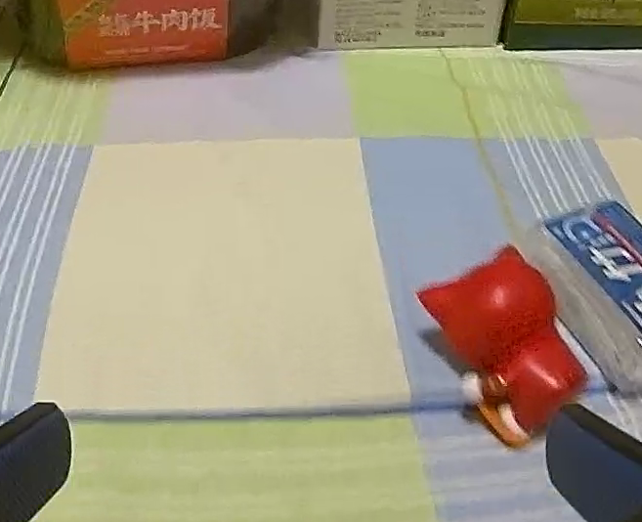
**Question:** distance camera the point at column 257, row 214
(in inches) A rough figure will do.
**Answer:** 13 inches.

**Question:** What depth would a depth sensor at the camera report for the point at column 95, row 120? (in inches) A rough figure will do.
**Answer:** 15 inches.

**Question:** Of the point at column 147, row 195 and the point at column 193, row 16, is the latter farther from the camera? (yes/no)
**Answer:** Yes.

